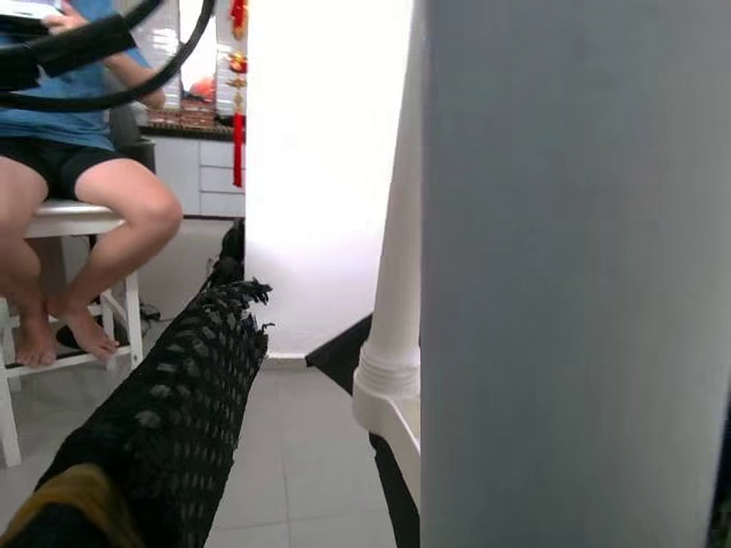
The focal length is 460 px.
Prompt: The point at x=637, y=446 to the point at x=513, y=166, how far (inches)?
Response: 1.3in

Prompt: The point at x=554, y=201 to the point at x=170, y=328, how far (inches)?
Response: 2.4in

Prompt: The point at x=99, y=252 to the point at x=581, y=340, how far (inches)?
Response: 49.2in

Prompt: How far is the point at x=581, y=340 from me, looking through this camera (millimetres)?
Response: 46mm

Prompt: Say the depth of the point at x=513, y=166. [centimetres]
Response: 4.4cm

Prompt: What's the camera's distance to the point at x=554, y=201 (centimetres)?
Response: 4.4cm

